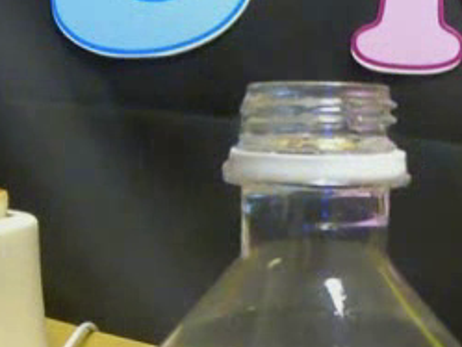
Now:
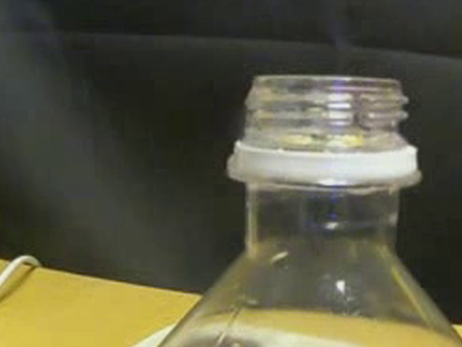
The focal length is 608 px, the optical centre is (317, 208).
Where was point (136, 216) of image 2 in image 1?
[190, 284]
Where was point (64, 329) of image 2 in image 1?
out of view
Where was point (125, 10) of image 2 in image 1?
[180, 87]
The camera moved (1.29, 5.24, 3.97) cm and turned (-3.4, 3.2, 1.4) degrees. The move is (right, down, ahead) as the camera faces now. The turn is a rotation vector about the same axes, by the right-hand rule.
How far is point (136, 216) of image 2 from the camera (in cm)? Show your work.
Same point in image 1: (190, 284)
Lens distortion: too large to triangulate
Depth ≈ 61.4 cm
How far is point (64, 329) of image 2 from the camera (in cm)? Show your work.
Same point in image 1: out of view, so can't triangulate
Depth ≈ 39.1 cm
